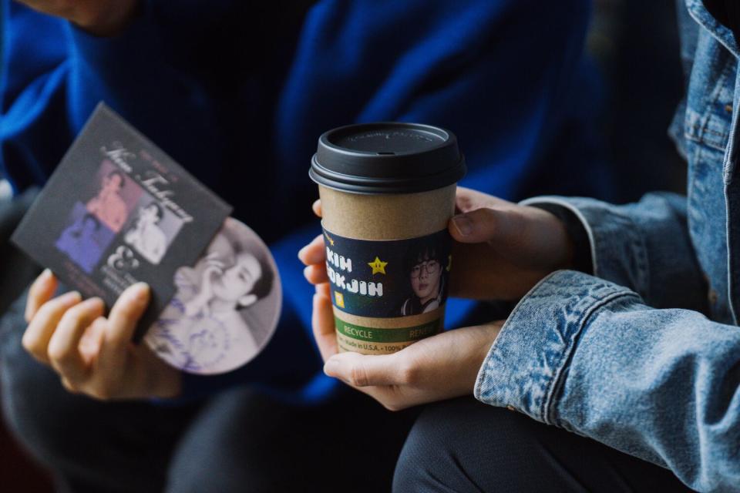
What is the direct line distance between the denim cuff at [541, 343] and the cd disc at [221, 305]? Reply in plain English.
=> The distance from the denim cuff at [541, 343] to the cd disc at [221, 305] is 0.258 m.
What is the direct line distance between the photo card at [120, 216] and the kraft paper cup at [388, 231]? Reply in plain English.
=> The distance from the photo card at [120, 216] to the kraft paper cup at [388, 231] is 0.246 m.
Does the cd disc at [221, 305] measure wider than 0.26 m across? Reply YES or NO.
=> NO
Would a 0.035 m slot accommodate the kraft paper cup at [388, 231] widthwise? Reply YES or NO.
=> NO
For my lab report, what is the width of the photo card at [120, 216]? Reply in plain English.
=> The photo card at [120, 216] is approximately 0.119 m in width.
